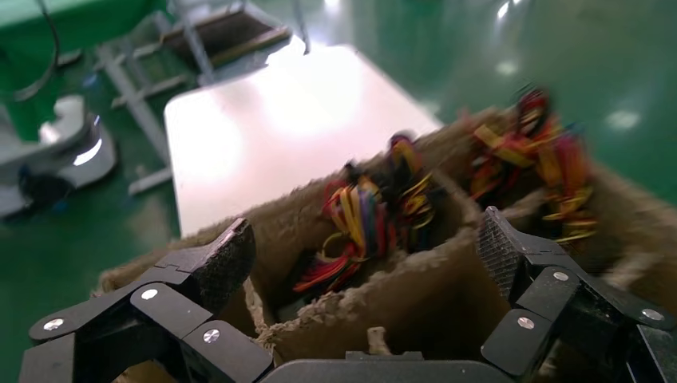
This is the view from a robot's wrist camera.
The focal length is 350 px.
How far into the scene is the spot at pixel (160, 212), counting from the camera?
(a) 290 cm
(b) 161 cm
b
Give me the range from the camera to the spot at pixel (554, 234).
(a) 29 cm
(b) 90 cm
(c) 17 cm
(d) 51 cm
a
Looking at this photo, what's the depth of the spot at pixel (606, 92)?
(a) 86 cm
(b) 40 cm
(c) 406 cm
(d) 187 cm
d
Order the spot at pixel (640, 136) and the spot at pixel (511, 251) by distance to the camera: which is closest?
(a) the spot at pixel (640, 136)
(b) the spot at pixel (511, 251)
b
Q: distance between the spot at pixel (554, 234) and the spot at pixel (160, 212)?
(a) 414 cm
(b) 167 cm
(c) 263 cm
b
What's the camera depth reading for the spot at pixel (618, 22)?
(a) 399 cm
(b) 231 cm
(c) 1183 cm
(d) 687 cm
b
Find the distance between the spot at pixel (189, 317) and the camera.
(a) 4 cm
(b) 8 cm
(c) 16 cm
b
